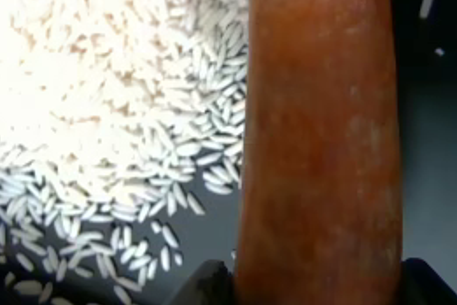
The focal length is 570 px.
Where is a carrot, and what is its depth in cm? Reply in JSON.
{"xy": [323, 193], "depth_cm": 8.3}
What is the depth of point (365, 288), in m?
0.080
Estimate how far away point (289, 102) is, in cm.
8.7
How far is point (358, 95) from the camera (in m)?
0.087
